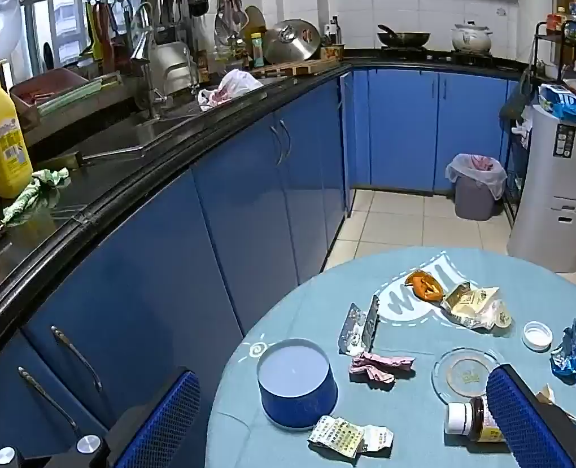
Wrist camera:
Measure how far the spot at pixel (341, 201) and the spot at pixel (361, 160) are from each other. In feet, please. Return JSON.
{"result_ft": 1.3}
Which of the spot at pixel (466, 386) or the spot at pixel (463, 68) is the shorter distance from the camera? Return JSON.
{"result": "spot at pixel (466, 386)"}
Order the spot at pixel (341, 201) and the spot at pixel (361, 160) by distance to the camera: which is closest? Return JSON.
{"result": "spot at pixel (341, 201)"}
